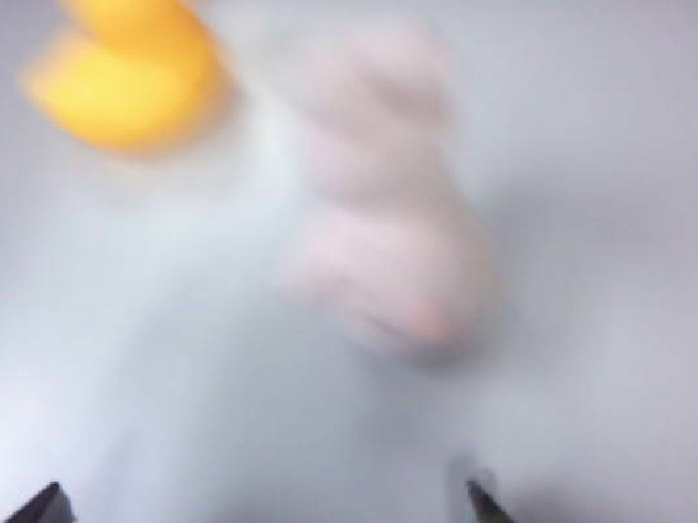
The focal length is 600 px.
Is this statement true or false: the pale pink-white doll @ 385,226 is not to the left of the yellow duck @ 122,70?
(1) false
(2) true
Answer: (2) true
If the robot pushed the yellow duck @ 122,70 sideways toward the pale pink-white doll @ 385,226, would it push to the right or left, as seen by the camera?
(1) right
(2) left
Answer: (1) right
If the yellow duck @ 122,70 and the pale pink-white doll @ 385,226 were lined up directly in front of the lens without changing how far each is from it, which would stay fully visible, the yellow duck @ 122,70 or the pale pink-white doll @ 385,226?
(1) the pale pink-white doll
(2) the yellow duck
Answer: (1) the pale pink-white doll
